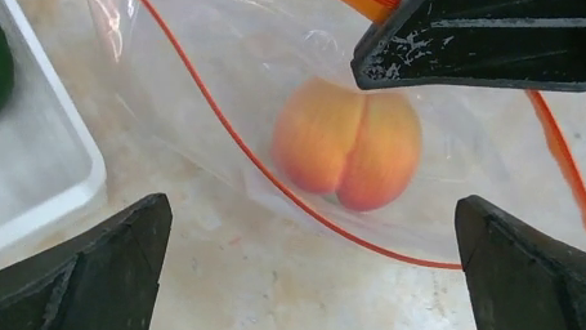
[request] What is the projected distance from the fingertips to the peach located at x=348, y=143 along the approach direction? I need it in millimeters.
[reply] 85
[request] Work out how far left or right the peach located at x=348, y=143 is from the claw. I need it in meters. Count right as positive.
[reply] 0.017
